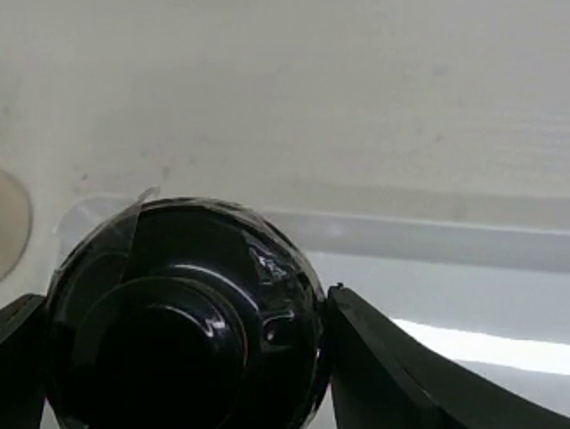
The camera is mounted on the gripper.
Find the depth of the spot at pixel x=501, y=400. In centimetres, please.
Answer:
Close to 8.9 centimetres.
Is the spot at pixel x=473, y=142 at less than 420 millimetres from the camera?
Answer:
yes
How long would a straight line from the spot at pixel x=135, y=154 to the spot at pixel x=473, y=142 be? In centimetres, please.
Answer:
About 15.0 centimetres, straight-line.
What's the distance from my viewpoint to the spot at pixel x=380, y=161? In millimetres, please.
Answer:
Roughly 302 millimetres.
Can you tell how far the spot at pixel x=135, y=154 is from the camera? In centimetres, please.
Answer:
31.4 centimetres, roughly.
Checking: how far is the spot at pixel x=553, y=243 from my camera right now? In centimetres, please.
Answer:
That's 27.9 centimetres.
